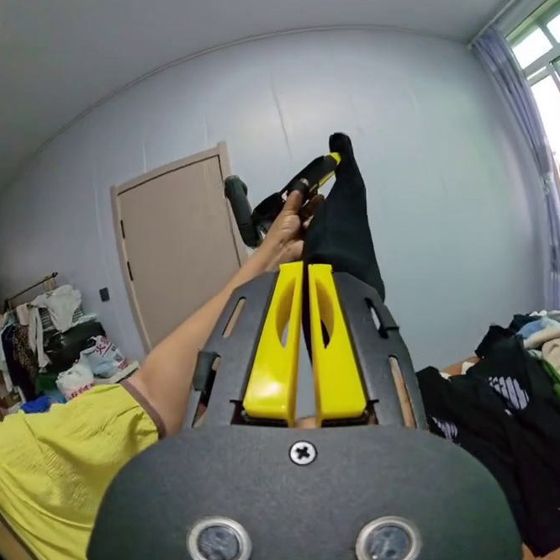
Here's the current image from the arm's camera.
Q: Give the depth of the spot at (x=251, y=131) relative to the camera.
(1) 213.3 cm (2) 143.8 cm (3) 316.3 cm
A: 2
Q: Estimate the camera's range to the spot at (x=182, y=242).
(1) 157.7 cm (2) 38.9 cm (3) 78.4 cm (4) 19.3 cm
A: 1
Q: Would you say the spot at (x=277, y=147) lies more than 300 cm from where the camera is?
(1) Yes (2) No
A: 2
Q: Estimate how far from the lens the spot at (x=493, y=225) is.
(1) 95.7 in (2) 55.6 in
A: 2
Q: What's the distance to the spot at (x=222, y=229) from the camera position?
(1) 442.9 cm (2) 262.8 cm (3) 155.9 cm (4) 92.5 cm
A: 3
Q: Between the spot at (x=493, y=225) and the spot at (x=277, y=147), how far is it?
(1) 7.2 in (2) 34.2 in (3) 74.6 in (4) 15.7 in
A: 3
